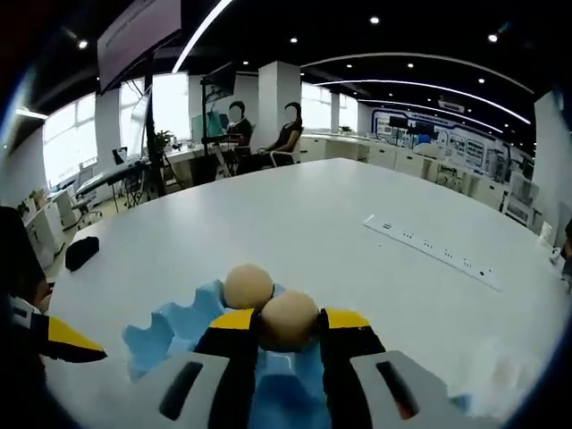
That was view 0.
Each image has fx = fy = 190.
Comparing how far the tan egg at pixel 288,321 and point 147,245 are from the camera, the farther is point 147,245.
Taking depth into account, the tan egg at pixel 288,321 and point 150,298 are 175mm apart.
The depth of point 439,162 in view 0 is 1755mm.
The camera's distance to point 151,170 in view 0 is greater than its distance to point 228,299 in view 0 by 431mm.
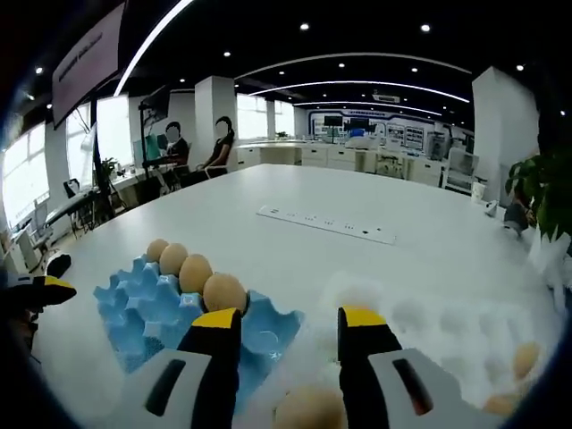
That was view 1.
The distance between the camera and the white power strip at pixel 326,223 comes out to 369mm.
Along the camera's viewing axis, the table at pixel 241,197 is 538mm out.
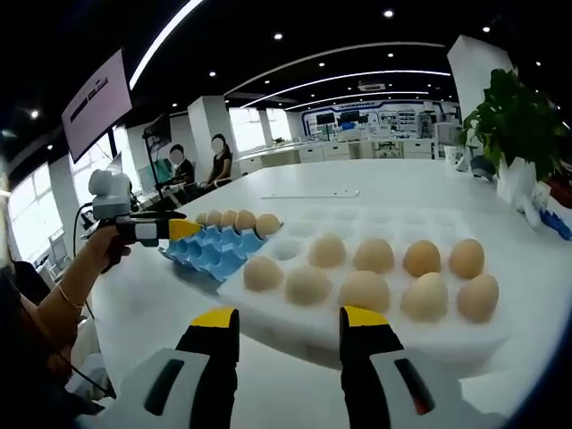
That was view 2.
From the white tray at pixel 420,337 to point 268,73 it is 4776mm.
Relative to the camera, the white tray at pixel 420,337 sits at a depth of 90mm.
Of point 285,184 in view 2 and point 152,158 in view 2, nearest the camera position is point 285,184 in view 2.
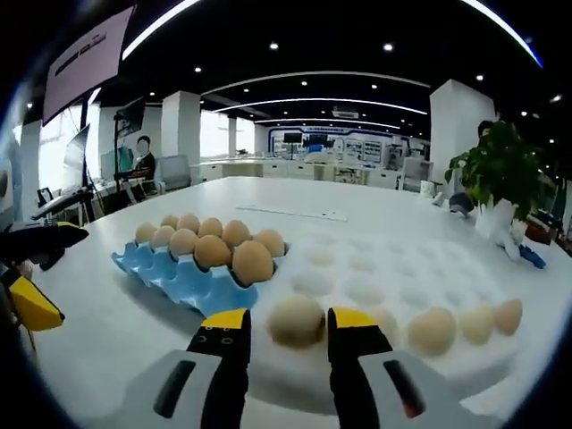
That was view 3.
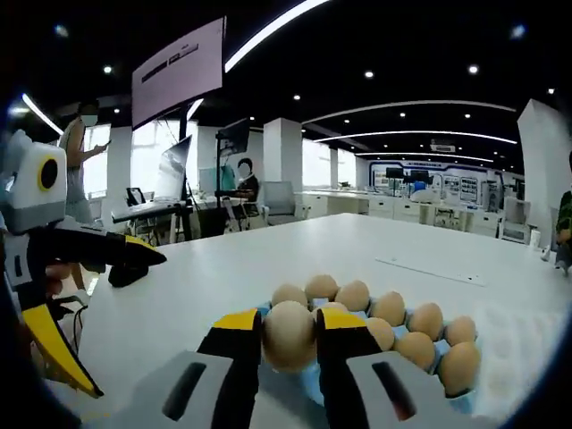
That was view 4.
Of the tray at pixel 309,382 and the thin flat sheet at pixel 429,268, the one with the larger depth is the thin flat sheet.
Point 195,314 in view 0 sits 136mm from the camera.
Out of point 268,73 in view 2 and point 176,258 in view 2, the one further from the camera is point 268,73 in view 2.
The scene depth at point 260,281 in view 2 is 179mm.
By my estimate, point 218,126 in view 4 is 4570mm from the camera.
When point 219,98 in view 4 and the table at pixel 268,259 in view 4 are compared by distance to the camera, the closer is the table at pixel 268,259 in view 4.
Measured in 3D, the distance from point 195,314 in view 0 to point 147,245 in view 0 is 199mm.
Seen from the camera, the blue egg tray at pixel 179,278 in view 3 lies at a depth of 169mm.
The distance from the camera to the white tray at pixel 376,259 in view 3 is 211mm.
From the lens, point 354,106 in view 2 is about 5681mm away.
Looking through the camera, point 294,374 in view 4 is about 132mm away.
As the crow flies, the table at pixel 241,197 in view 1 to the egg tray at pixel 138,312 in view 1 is 444mm.
